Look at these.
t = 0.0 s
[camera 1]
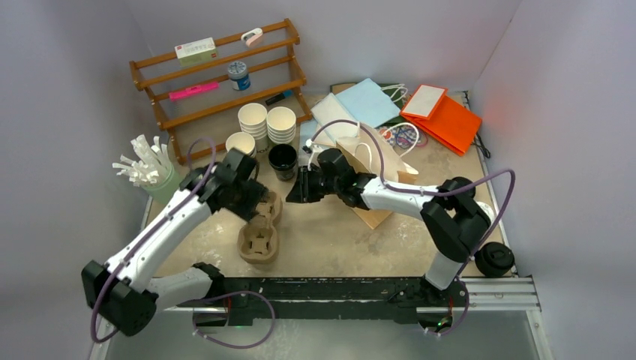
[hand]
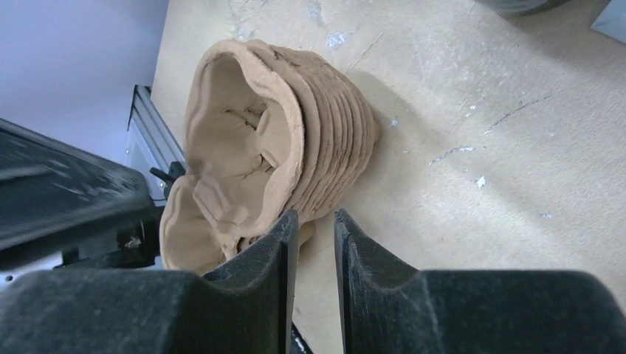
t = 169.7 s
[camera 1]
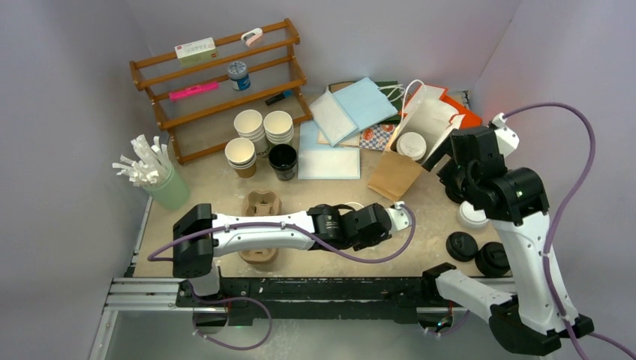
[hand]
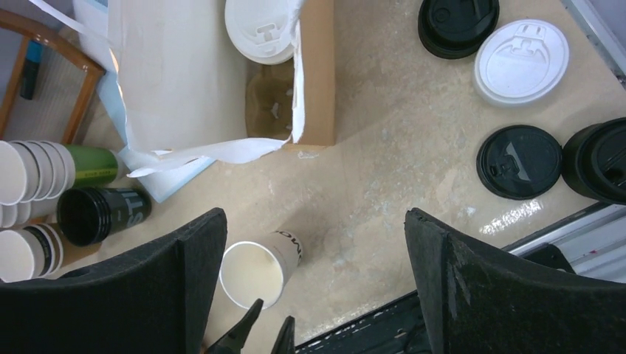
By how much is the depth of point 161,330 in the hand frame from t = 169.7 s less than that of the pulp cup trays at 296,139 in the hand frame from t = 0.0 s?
6.9 centimetres
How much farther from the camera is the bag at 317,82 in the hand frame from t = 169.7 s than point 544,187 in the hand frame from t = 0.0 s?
17.1 centimetres
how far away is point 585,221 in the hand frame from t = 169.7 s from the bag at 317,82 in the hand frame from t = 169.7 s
35.4 centimetres
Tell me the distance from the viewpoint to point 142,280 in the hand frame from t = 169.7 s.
7.9 centimetres
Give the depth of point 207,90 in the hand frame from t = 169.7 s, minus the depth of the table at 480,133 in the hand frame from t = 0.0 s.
12.2 centimetres
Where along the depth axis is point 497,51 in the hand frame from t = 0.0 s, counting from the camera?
18.0 centimetres
